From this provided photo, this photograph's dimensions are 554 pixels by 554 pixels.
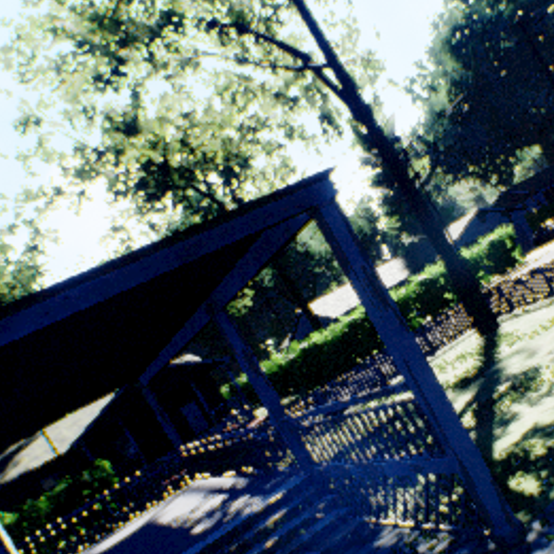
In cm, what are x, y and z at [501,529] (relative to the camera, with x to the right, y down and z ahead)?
(242, 274, 679)

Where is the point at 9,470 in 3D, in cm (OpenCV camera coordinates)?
(-1688, 1286, 4707)

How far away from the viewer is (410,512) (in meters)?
8.90

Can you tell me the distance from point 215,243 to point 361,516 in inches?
234

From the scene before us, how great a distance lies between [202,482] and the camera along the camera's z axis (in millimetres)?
19120

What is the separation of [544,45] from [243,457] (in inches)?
2738

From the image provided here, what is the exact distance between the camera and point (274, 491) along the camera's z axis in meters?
11.3

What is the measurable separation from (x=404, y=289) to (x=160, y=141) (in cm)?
2053

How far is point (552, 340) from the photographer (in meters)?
15.9

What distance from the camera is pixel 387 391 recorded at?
785 centimetres

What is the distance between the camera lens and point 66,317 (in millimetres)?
6194

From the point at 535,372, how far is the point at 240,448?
21.7 feet

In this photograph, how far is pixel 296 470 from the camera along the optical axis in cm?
1217

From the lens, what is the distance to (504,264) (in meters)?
47.8

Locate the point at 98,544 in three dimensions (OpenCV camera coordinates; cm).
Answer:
(-466, 730, 1886)

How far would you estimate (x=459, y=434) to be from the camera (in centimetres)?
697
